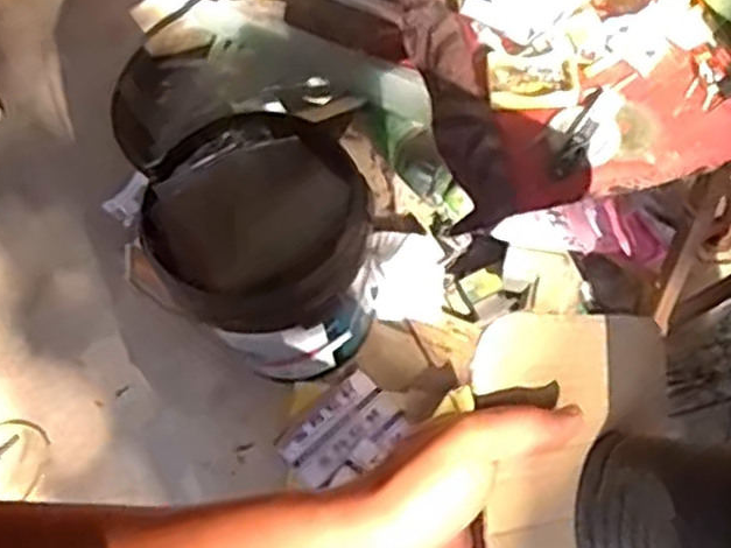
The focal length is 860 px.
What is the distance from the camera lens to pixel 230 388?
178.1 centimetres

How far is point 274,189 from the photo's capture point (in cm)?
145.0

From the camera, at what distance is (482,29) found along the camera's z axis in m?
1.013

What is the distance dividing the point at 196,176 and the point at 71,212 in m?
0.672

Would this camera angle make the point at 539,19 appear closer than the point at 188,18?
Yes

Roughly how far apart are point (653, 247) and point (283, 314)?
2.062 feet

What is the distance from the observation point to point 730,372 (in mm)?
1631

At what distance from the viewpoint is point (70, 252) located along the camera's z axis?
198.8 centimetres

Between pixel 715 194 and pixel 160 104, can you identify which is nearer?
pixel 715 194

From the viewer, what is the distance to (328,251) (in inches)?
54.37

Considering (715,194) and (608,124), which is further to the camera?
(715,194)

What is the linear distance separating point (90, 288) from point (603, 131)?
1.337 meters

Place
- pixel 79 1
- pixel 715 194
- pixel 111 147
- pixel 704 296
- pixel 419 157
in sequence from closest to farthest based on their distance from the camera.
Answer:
pixel 715 194, pixel 704 296, pixel 419 157, pixel 111 147, pixel 79 1

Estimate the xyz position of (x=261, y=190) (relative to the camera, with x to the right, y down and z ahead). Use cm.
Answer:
(-17.3, -14.0, 145.4)

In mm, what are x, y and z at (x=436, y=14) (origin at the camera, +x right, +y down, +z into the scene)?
(88, -320, 1067)

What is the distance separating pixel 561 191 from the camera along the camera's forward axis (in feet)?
3.043

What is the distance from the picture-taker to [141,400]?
5.956 ft

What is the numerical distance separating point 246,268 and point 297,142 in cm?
25.0

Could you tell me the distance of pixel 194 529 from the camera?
1.370 ft

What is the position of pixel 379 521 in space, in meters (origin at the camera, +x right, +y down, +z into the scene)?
(0.007, 0.117, 0.403)

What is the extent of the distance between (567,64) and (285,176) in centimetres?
61.0

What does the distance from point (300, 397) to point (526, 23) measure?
959mm

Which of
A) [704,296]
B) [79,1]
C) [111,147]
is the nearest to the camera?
[704,296]
